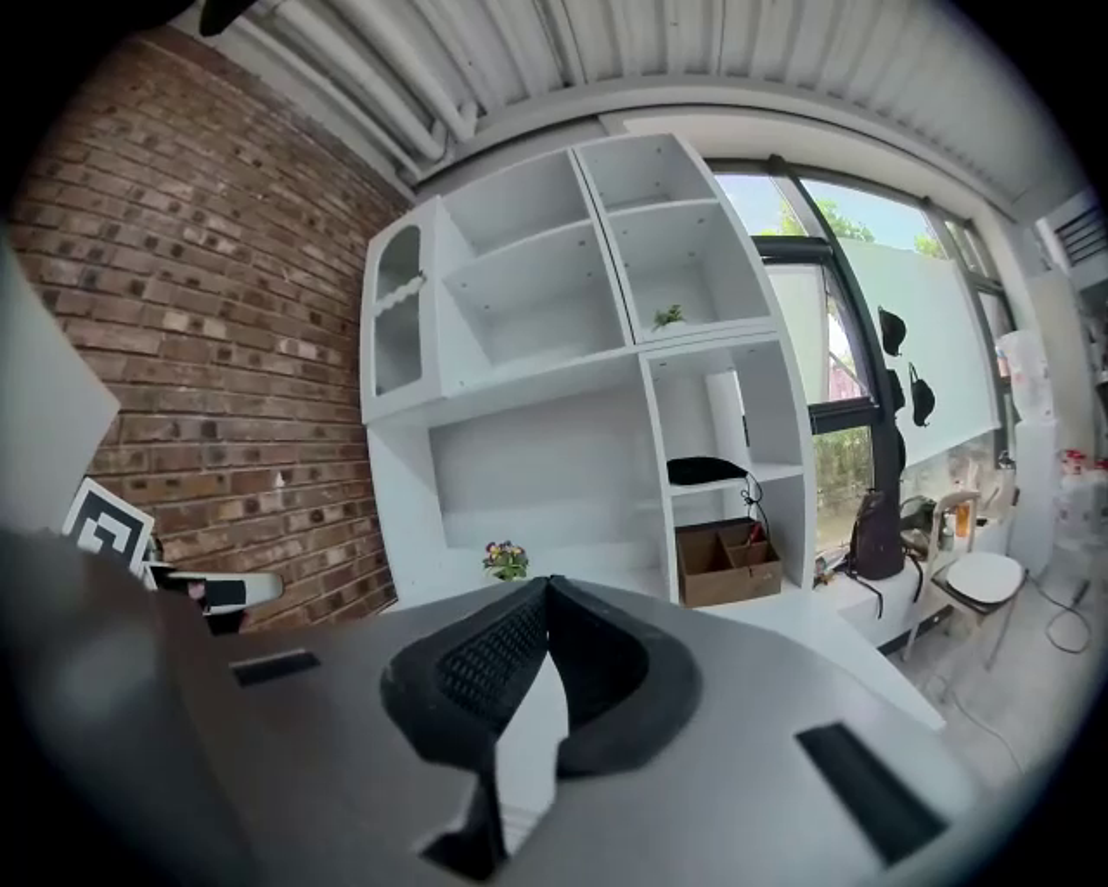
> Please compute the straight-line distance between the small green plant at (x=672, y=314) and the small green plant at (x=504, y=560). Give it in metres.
Somewhere around 0.648 m.
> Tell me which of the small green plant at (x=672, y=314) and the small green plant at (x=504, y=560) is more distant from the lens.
Farther: the small green plant at (x=504, y=560)
